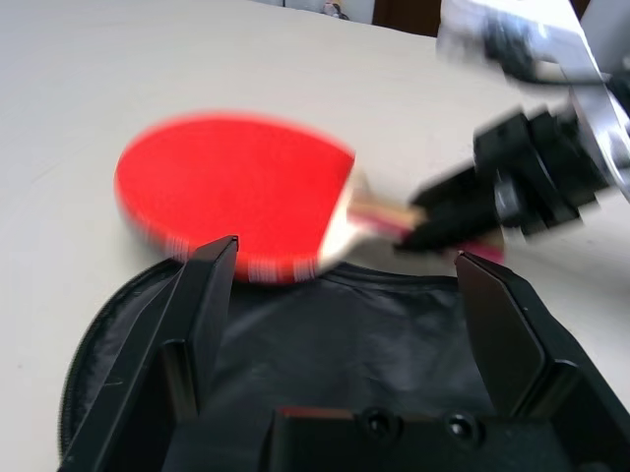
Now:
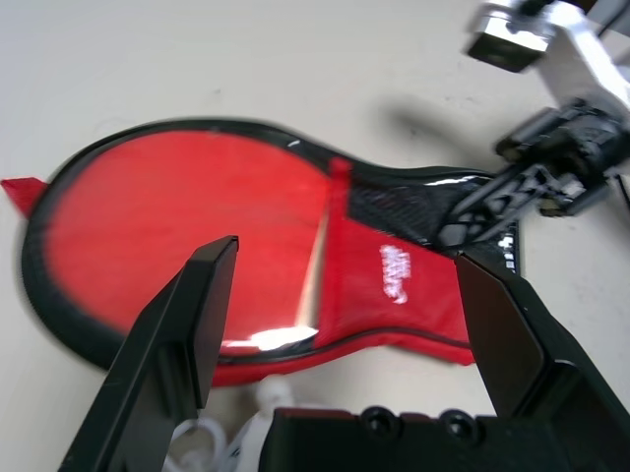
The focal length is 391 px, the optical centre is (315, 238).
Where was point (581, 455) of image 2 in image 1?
on the gripper
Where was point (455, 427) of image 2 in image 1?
on the gripper
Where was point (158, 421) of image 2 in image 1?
on the gripper
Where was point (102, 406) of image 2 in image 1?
on the gripper
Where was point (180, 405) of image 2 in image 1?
on the gripper
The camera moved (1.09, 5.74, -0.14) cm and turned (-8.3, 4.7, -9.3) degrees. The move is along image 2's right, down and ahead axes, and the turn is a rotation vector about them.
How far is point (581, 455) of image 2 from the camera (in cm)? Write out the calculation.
Match in image 1: it moves with the camera, so can't triangulate
Estimated depth ≈ 7.4 cm
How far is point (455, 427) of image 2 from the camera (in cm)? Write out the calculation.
Match in image 1: it moves with the camera, so can't triangulate
Estimated depth ≈ 6.1 cm
